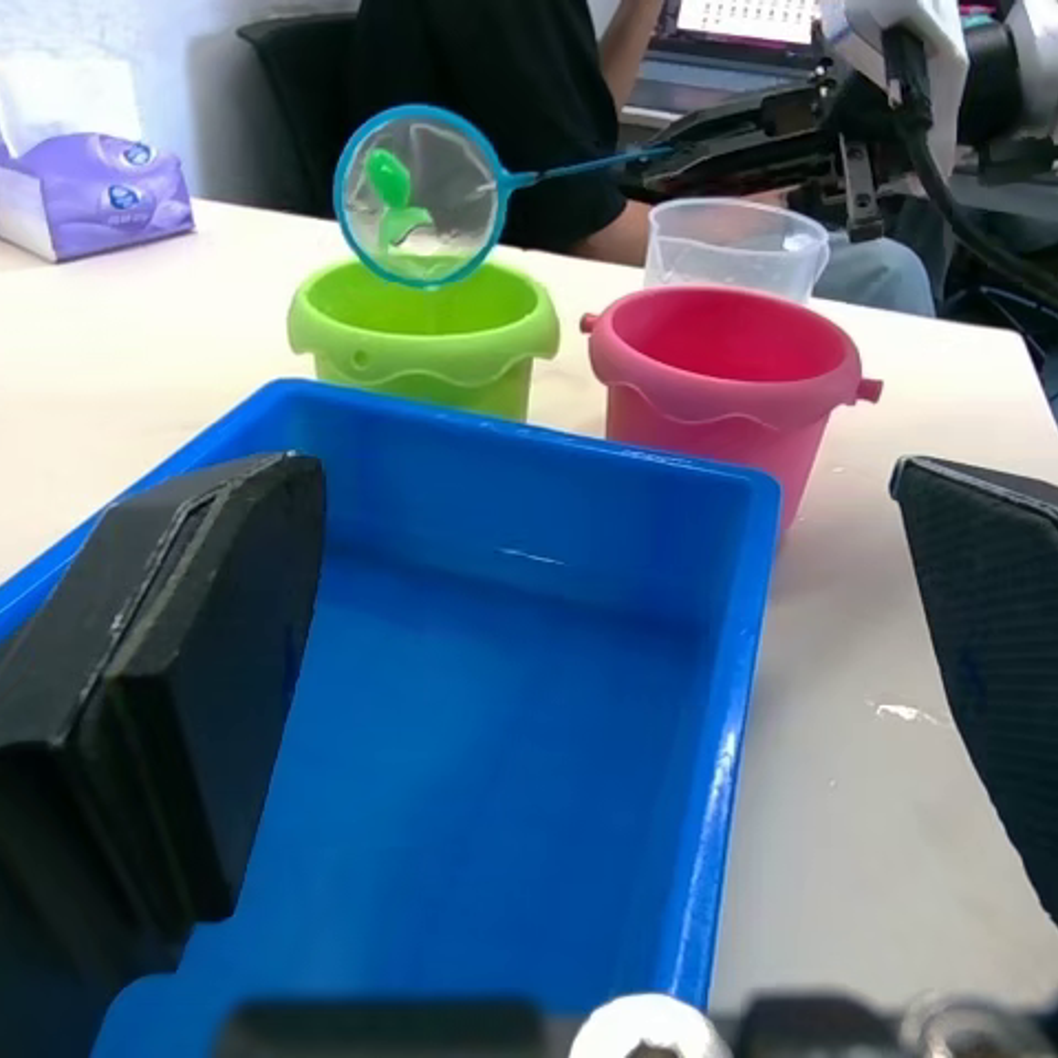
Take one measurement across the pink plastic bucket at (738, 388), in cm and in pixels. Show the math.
Real size ≈ 10.6 cm
Edges: (599, 315), (823, 433)
Apparent size = sqrt((823 - 599)^2 + (433 - 315)^2) = 253 px
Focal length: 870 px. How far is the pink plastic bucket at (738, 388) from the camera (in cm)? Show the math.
Distance = focal length * real size / apparent size = 870 * 10.6 / 253 = 36.5 cm
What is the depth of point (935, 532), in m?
0.091
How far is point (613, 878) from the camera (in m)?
0.237
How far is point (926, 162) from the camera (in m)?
0.304
